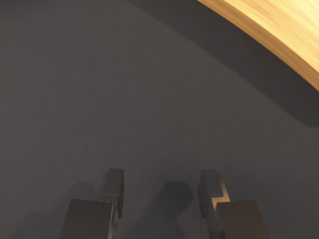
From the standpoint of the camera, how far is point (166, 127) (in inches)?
5.74

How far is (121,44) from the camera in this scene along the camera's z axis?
0.14 meters

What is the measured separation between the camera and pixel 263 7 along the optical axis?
13.1 centimetres

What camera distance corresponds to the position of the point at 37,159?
15.6 cm

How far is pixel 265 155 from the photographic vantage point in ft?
0.47

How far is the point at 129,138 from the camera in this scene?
0.487 ft

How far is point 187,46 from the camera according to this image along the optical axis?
14.0 cm

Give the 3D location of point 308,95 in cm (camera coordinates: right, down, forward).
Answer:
(9.1, -1.3, 13.6)

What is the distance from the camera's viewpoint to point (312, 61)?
11.3 cm

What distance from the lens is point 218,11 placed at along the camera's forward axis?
0.13 meters
